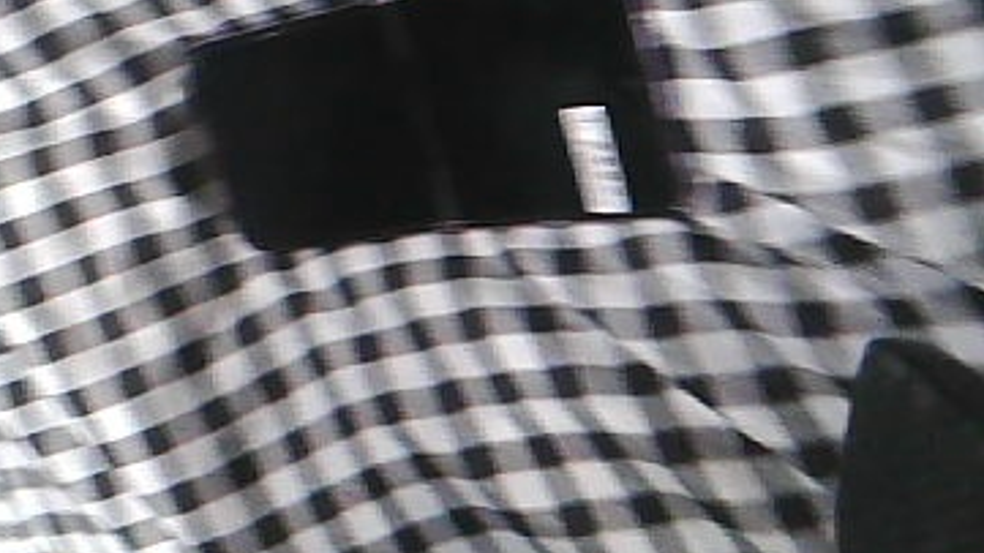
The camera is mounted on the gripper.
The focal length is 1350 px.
- the phone seen at (432,137) offset left or right of the jaws: right 1.7 cm
- gripper advance needed to reach the phone seen at (432,137): 26.9 cm
